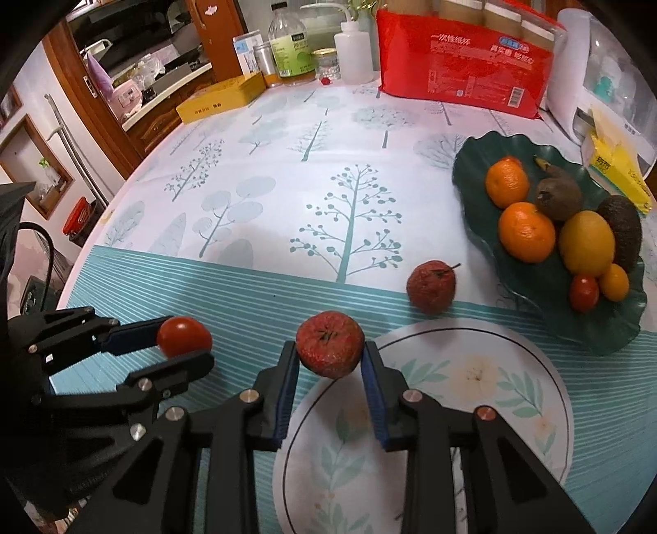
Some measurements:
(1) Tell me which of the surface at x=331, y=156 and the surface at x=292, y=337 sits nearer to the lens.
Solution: The surface at x=292, y=337
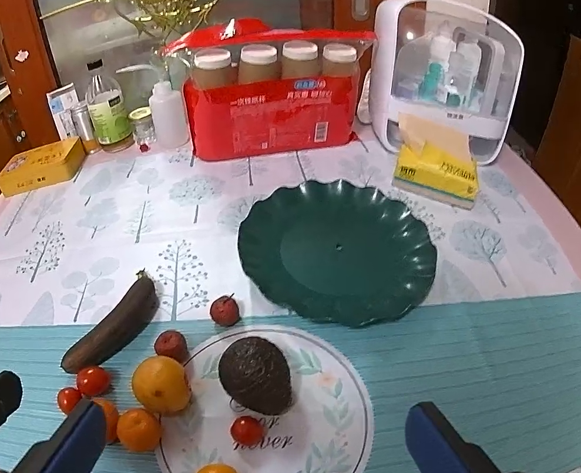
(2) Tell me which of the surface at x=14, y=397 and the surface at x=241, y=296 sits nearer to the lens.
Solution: The surface at x=14, y=397
